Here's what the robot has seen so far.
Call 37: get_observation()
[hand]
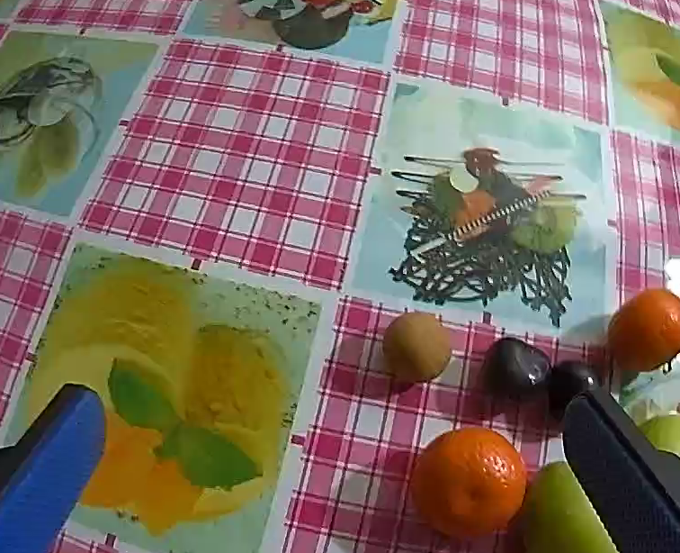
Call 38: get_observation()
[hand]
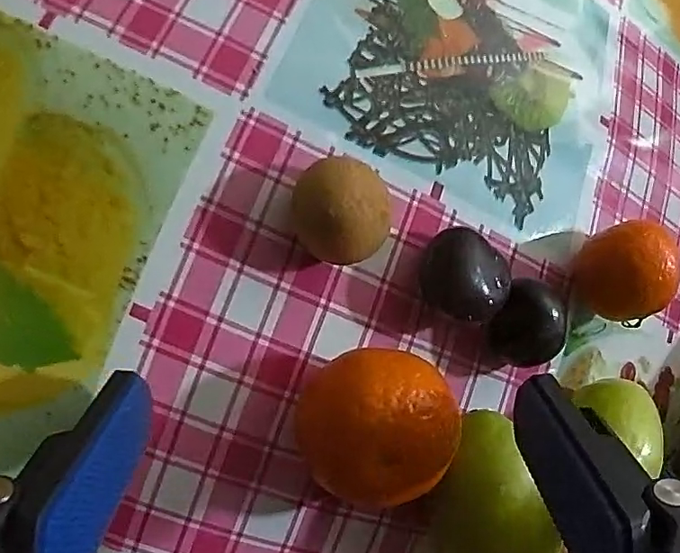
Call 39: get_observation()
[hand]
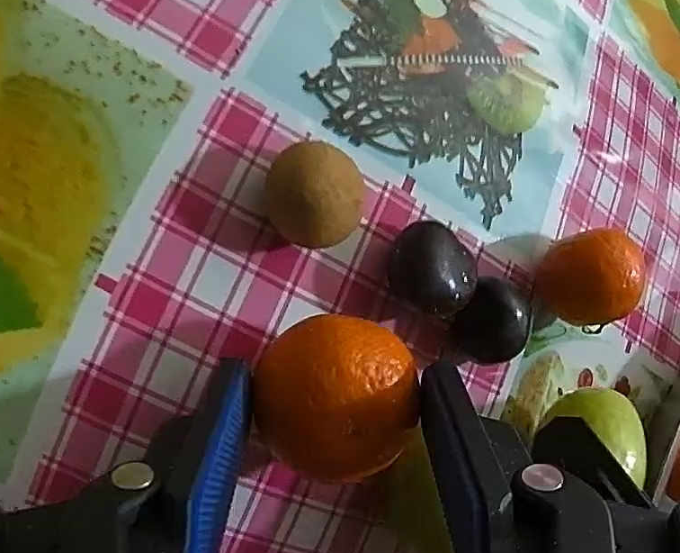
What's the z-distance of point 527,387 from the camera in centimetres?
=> 18.5 cm
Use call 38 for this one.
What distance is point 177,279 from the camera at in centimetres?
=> 13.6 cm
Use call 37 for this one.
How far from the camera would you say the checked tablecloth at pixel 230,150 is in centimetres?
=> 25.4 cm
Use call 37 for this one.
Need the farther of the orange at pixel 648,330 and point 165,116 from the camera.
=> Point 165,116
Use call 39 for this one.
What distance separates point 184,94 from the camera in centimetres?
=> 13.7 cm
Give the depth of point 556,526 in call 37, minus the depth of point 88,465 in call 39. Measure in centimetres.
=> 4.4 cm
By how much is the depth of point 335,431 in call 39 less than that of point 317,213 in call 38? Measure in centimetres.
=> 2.1 cm
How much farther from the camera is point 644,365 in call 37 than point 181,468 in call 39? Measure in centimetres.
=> 12.1 cm
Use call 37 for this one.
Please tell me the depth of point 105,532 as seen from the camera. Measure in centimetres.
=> 18.4 cm
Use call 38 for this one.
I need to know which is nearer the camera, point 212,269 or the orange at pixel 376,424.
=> The orange at pixel 376,424
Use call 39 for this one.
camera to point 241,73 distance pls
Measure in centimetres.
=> 14.4 cm
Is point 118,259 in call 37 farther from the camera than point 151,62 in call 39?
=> Yes
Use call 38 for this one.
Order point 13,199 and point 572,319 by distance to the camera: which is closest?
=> Point 13,199
